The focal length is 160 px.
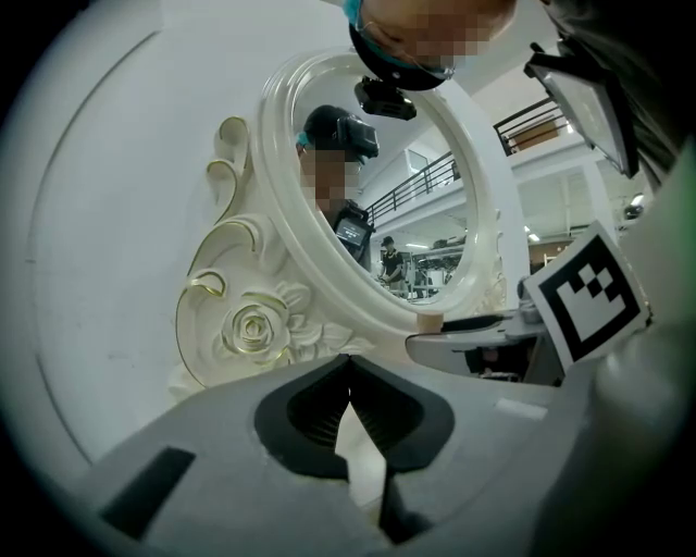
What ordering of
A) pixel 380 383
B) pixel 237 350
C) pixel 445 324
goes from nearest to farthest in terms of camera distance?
pixel 380 383
pixel 237 350
pixel 445 324

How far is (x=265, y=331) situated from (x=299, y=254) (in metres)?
0.08

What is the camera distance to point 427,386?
62mm

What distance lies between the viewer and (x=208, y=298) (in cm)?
12.9

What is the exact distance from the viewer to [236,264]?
14.6 centimetres

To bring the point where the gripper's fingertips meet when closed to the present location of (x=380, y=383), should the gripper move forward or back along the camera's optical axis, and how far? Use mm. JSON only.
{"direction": "back", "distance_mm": 36}

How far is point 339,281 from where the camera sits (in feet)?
0.54

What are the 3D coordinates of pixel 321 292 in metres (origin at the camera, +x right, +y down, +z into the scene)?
(-0.028, 0.016, 0.166)

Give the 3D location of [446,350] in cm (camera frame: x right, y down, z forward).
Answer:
(8.2, 6.2, 11.9)

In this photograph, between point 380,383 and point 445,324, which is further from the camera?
point 445,324

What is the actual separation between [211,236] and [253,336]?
0.350 ft

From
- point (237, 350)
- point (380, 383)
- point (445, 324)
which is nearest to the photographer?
point (380, 383)

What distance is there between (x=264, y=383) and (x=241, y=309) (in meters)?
0.09

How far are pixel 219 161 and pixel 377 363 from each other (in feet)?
0.77

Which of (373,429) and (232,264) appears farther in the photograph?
(232,264)

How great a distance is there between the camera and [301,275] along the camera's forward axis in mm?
162

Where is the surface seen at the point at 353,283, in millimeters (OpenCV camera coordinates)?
(5, 7, 171)

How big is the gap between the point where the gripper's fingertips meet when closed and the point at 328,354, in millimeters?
83

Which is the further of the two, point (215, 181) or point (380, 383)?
point (215, 181)

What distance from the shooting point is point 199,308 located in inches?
4.94

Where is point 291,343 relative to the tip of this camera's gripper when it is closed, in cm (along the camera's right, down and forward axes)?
(-6.8, 1.6, 5.0)

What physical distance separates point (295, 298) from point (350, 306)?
0.191 ft

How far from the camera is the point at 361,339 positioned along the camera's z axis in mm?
190

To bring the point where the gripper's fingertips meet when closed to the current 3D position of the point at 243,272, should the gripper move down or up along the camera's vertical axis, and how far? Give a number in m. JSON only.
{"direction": "up", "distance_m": 0.058}

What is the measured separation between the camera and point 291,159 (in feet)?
0.45

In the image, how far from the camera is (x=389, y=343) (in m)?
0.19
